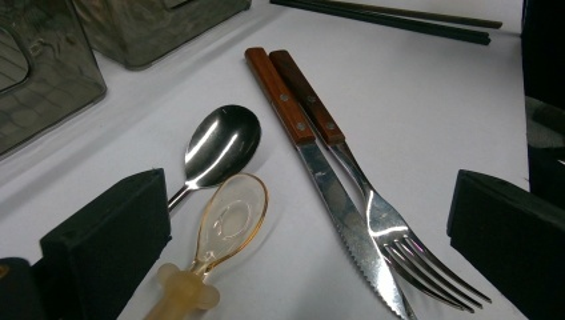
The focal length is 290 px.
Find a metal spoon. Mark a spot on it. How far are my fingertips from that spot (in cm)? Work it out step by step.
Where the fingertips would meet: pixel (307, 179), depth ≈ 11.4 cm
Metal spoon: pixel (220, 143), depth ≈ 15.8 cm
Ahead = object depth - fingertip depth = 15.8 - 11.4 = 4.4 cm
Right of the fingertips ≈ -4.3 cm
Down from the fingertips ≈ -1.7 cm
Straight-line distance = √(ahead² + right² + down²) = √(4.4² + (-4.3)² + (-1.7)²) = 6.4 cm
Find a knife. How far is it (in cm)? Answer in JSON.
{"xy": [320, 167], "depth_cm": 16.6}
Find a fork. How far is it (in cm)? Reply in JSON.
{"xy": [373, 207], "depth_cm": 15.6}
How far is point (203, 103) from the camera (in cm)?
19.4
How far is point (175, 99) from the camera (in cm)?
19.3
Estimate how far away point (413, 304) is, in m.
0.130
